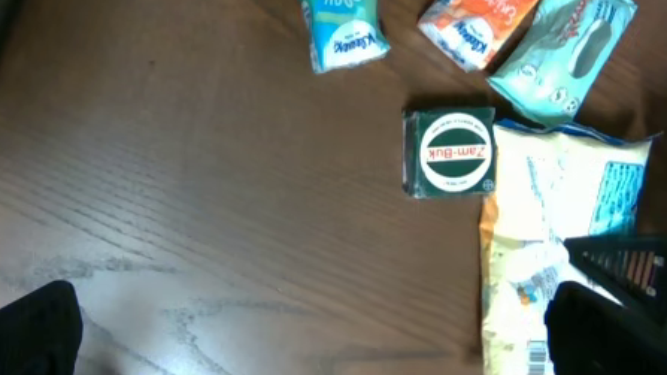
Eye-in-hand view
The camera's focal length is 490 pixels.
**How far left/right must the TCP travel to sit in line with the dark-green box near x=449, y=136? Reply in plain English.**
The side-to-side move that centers the gripper on the dark-green box is 9.8 centimeters to the right.

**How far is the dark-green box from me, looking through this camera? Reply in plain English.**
Relative to the camera, the dark-green box sits at a depth of 34.0 centimeters.

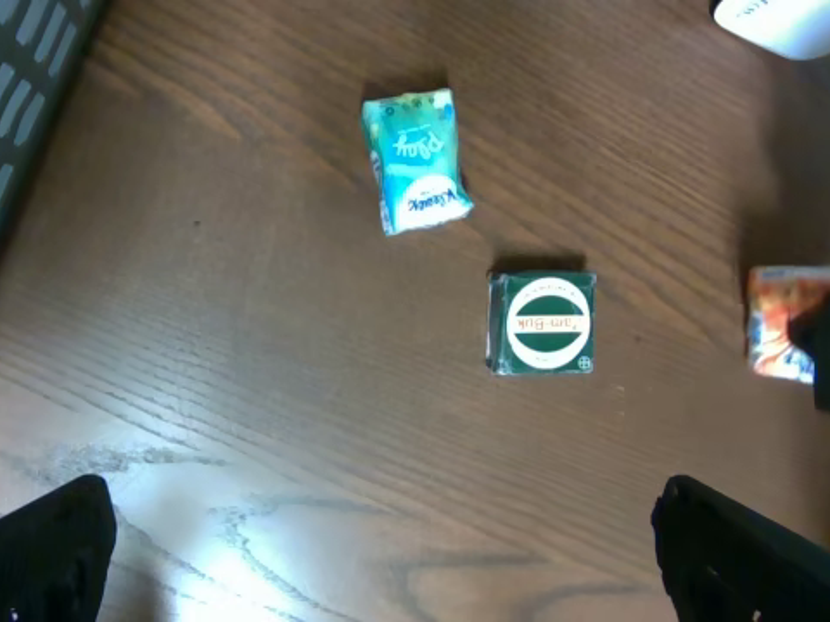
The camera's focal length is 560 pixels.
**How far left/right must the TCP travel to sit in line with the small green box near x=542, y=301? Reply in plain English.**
The side-to-side move that centers the gripper on the small green box is 10.0 centimeters to the right.

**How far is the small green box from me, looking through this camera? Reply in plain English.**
Relative to the camera, the small green box sits at a depth of 34.2 centimeters.

